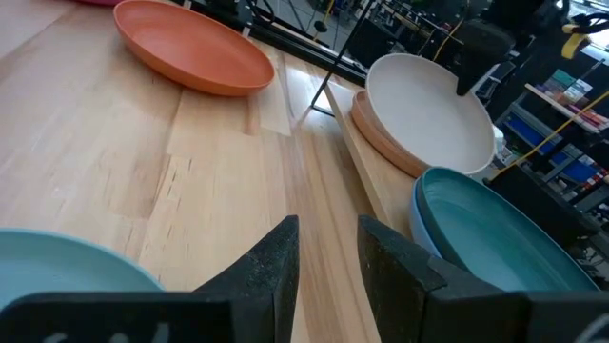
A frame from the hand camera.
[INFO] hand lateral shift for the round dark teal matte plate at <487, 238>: Right: 18.2 centimeters.
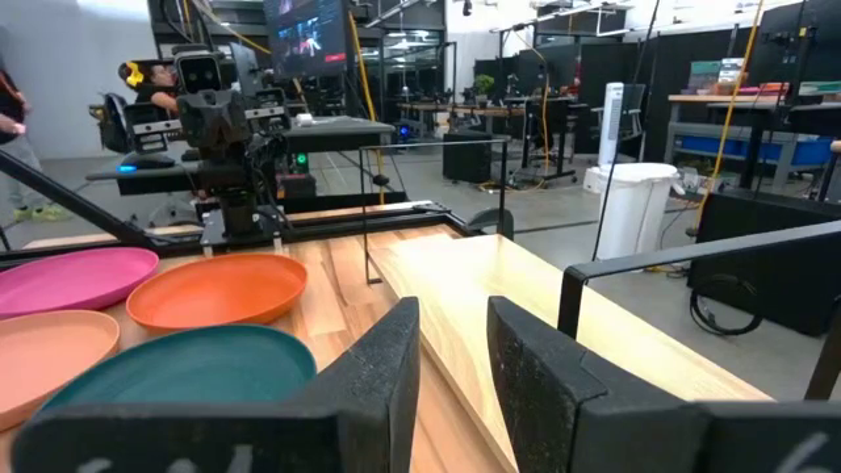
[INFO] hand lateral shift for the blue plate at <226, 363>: Left: 18.8 centimeters.
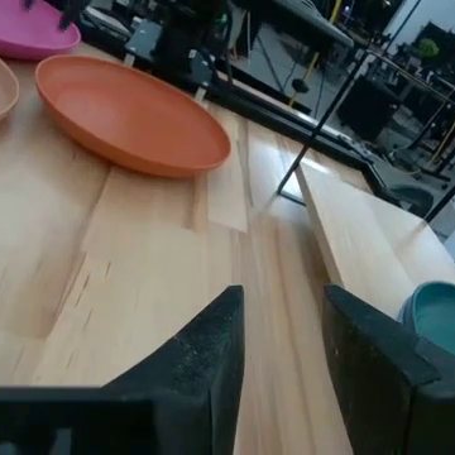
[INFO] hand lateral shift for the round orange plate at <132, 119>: Left: 13.4 centimeters.
